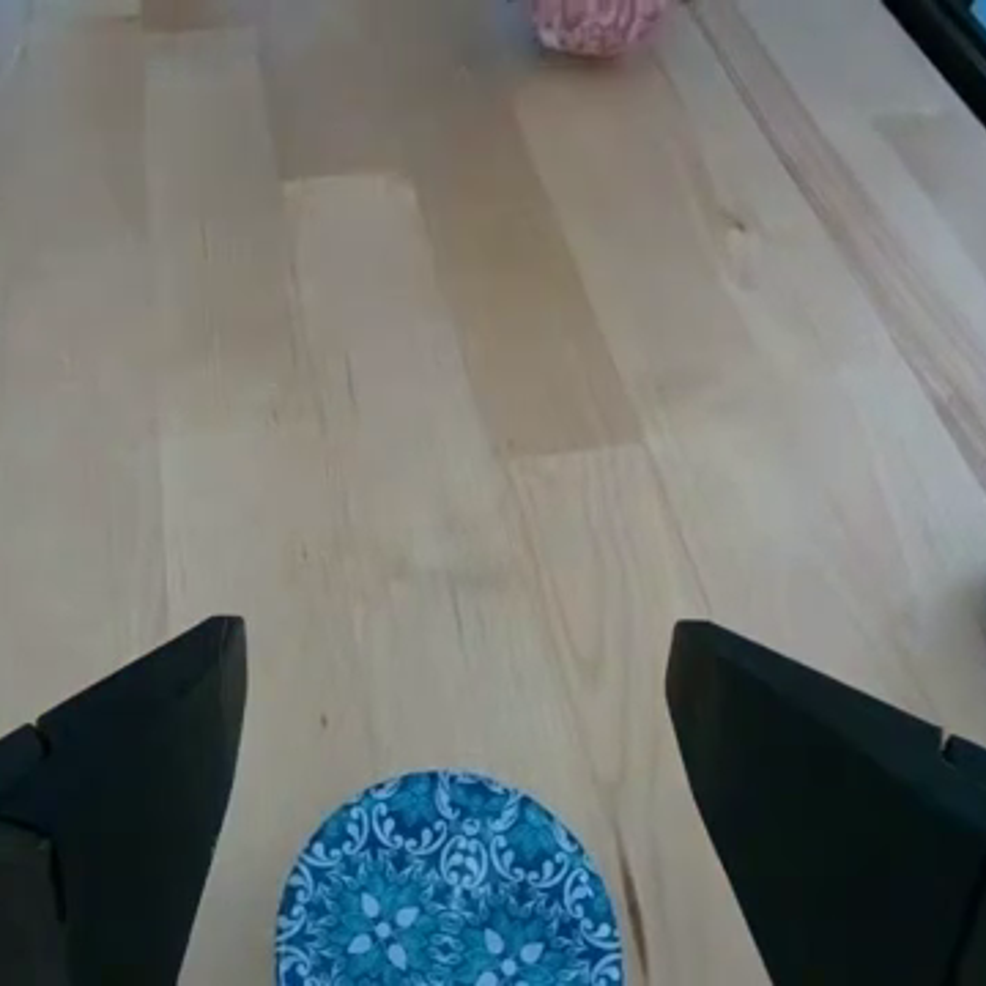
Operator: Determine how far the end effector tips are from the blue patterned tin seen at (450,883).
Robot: 7.5cm
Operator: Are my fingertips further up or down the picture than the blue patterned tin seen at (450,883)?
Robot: up
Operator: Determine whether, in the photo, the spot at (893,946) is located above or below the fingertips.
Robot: below
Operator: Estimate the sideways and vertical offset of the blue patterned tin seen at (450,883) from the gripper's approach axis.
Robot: right 0.4cm, then down 6.7cm
